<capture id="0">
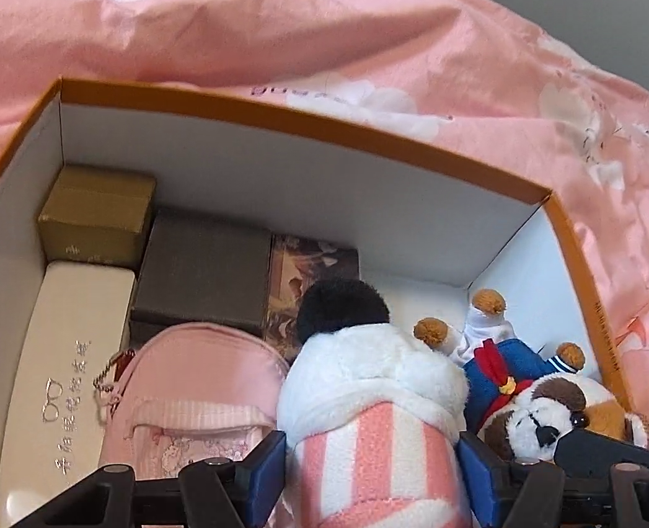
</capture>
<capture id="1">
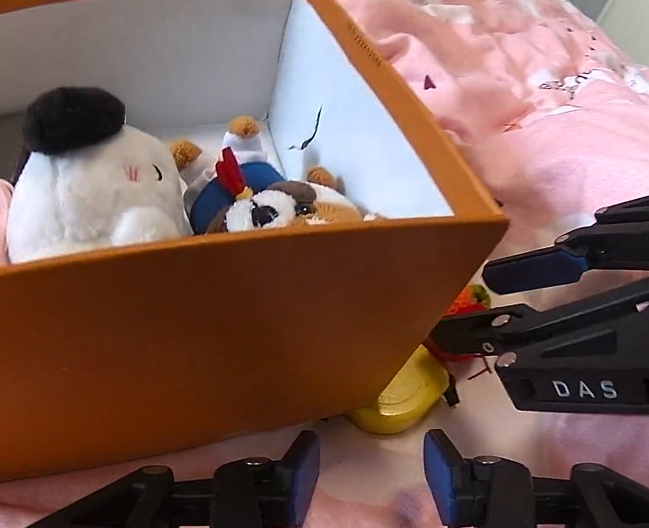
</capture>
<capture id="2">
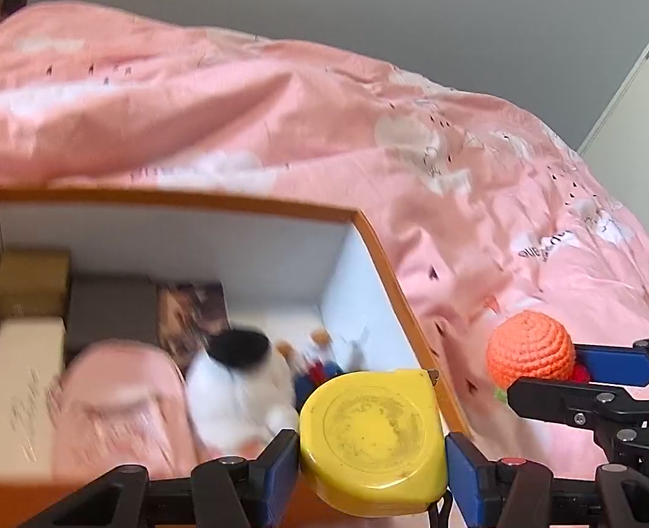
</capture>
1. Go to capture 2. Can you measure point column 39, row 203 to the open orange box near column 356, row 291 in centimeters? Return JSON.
{"result_cm": 26}
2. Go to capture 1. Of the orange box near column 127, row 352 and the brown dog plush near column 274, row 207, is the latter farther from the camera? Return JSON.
{"result": true}
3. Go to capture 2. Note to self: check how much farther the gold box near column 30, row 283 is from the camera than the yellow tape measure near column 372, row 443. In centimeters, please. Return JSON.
{"result_cm": 15}
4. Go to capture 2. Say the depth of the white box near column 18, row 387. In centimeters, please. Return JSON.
{"result_cm": 25}
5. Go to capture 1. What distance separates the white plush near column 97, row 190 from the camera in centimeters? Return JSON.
{"result_cm": 14}
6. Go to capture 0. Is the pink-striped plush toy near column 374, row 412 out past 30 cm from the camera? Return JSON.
{"result": false}
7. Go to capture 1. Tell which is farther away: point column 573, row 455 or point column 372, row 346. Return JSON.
{"result": "point column 573, row 455"}
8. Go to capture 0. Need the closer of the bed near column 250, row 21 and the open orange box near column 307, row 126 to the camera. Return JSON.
{"result": "open orange box"}
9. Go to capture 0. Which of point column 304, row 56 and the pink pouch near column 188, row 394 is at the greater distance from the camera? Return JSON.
{"result": "point column 304, row 56"}
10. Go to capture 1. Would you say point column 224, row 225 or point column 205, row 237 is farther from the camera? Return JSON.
{"result": "point column 224, row 225"}
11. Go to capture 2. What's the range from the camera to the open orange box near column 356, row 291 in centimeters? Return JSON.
{"result_cm": 38}
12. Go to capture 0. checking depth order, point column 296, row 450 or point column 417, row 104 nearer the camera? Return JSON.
{"result": "point column 296, row 450"}
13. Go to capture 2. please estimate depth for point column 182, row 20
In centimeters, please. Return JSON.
{"result_cm": 167}
